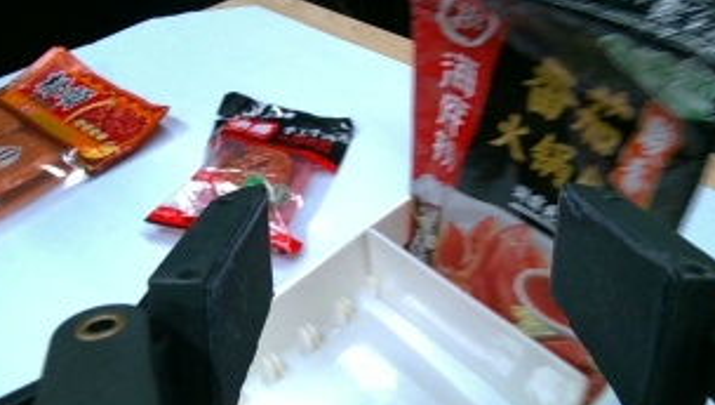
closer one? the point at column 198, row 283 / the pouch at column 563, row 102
the point at column 198, row 283
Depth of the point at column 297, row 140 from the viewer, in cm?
41.5 centimeters
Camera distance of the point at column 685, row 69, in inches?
4.9 inches
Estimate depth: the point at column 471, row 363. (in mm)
267 millimeters
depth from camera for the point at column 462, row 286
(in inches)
10.0 inches
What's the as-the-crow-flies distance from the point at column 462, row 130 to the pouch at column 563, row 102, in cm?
5.6 centimeters
